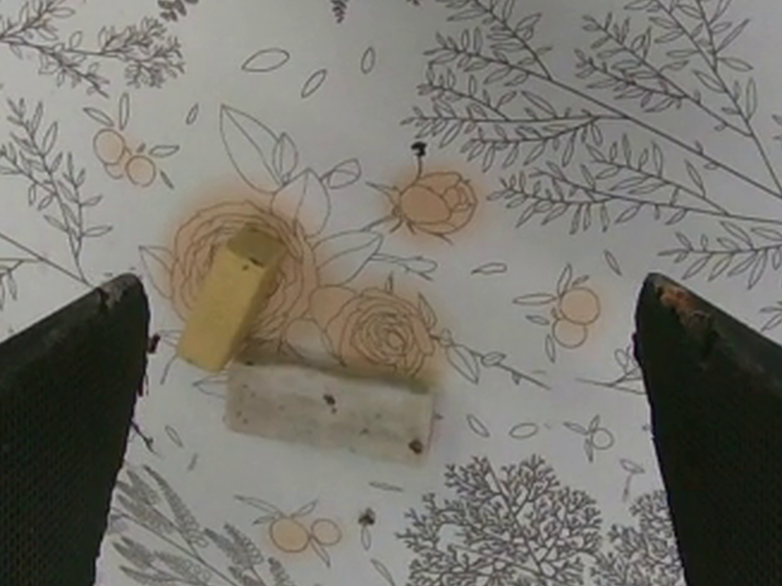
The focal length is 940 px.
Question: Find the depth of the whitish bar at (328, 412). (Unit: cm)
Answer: 24.2 cm

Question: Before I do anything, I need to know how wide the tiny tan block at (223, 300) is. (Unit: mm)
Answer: 17 mm

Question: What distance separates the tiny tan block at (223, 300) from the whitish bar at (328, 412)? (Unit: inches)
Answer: 1.6 in

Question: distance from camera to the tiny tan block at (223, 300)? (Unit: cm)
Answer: 23.0 cm

